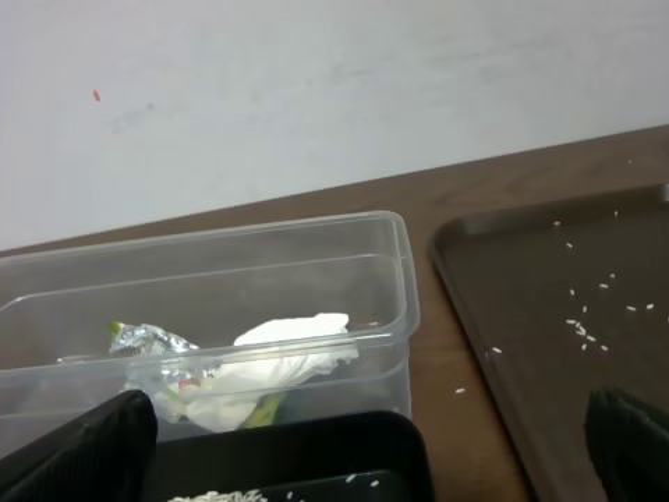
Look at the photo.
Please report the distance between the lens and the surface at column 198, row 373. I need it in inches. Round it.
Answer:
9 in
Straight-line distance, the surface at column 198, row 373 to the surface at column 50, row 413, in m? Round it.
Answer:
0.09 m
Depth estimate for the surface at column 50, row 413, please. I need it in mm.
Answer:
252 mm
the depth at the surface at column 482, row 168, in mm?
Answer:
591 mm
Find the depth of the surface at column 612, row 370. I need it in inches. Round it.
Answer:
11 in
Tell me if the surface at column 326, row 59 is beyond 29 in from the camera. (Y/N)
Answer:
N
